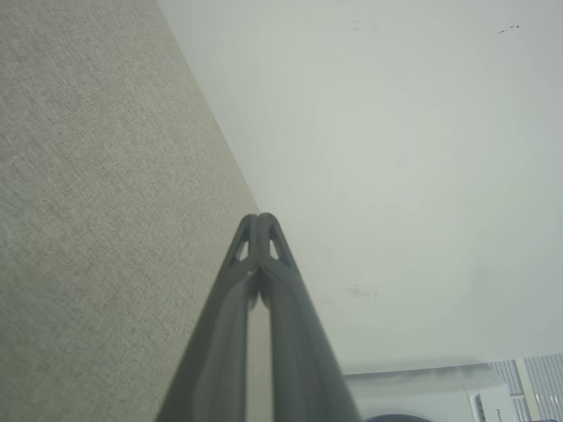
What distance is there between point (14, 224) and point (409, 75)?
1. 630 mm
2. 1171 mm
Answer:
1
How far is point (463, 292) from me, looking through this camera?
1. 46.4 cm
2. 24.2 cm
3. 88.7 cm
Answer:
3
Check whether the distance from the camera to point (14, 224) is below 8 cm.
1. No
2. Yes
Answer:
1
